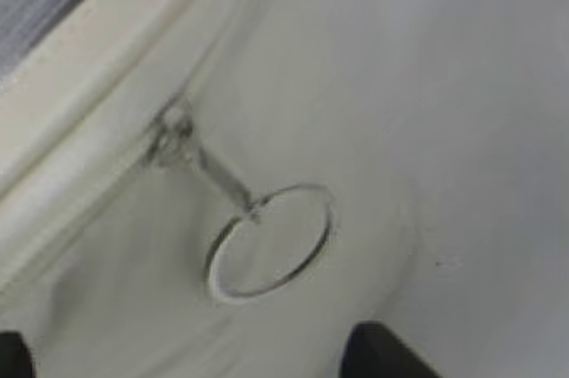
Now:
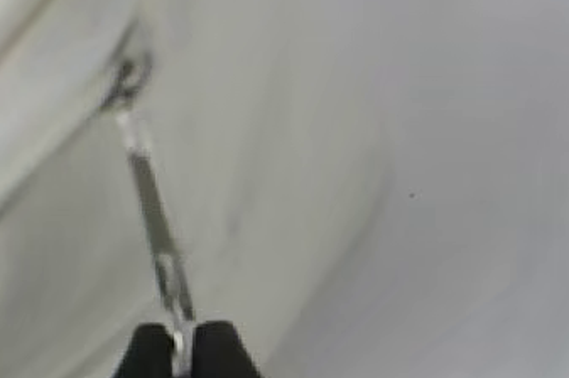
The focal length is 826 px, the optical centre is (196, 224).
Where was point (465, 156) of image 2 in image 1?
[478, 250]
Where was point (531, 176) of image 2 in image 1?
[534, 273]
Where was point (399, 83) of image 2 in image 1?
[425, 182]
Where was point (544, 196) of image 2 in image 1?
[545, 292]
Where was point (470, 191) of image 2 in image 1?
[480, 282]
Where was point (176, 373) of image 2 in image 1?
on the gripper
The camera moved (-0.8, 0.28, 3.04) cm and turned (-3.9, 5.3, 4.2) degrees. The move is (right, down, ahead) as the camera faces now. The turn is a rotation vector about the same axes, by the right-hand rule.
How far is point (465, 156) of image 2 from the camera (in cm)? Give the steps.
Same point in image 1: (478, 250)
Lens distortion: small
With the camera's turn undone = (478, 250) rotated by (3.9, -5.3, -4.2) degrees = (394, 176)
Shift in x = 394 - 465 = -71 px
Pixels from centre = 394 - 196 = 198 px
Depth = (focal length * move right - pixels from centre * move ahead) / shift = (826 * (-0.8) - 198 * 3.04) / (-71) = (-660.8 - 601.92) / (-71) = -1262.72 / (-71) = 17.8 cm
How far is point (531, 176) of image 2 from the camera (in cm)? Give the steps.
Same point in image 1: (534, 273)
Lens distortion: small
With the camera's turn undone = (534, 273) rotated by (3.9, -5.3, -4.2) degrees = (448, 195)
Shift in x = 448 - 531 = -83 px
Pixels from centre = 448 - 196 = 252 px
Depth = (focal length * move right - pixels from centre * move ahead) / shift = (826 * (-0.8) - 252 * 3.04) / (-83) = (-660.8 - 766.08) / (-83) = -1426.88 / (-83) = 17.2 cm
